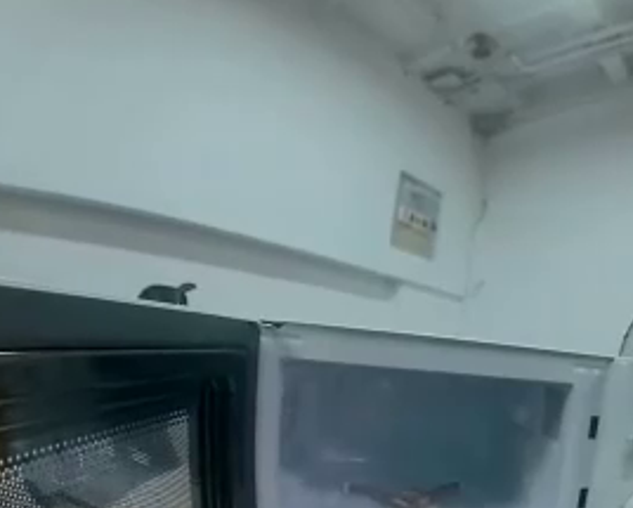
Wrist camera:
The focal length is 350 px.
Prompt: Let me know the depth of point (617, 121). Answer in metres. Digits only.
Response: 2.075

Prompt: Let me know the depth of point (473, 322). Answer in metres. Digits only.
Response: 2.655

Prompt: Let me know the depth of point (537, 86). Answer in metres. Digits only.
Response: 2.530

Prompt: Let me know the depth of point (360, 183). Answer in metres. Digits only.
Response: 2.373

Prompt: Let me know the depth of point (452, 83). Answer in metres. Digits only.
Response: 2.679

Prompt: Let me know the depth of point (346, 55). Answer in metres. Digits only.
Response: 2.391

